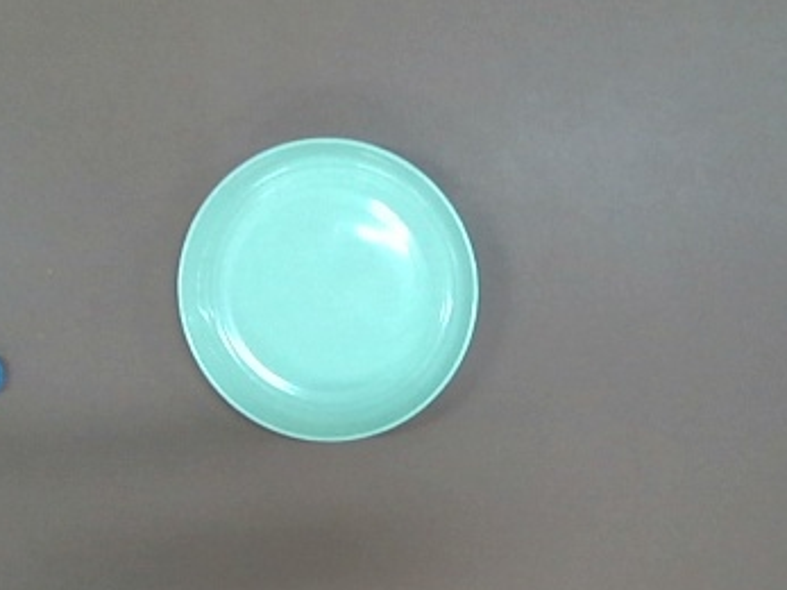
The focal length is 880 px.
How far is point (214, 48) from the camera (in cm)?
58.1
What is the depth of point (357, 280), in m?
0.598
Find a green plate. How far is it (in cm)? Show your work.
Position in the image: (325, 280)
Endpoints: (328, 139), (328, 441)
Size in pixels = 441 - 139 = 302 px
Physical size ≈ 19.9 cm
Depth = focal length × physical size / size in pixels = 880 × 19.9 / 302 = 58.0 cm
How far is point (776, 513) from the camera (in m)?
0.615
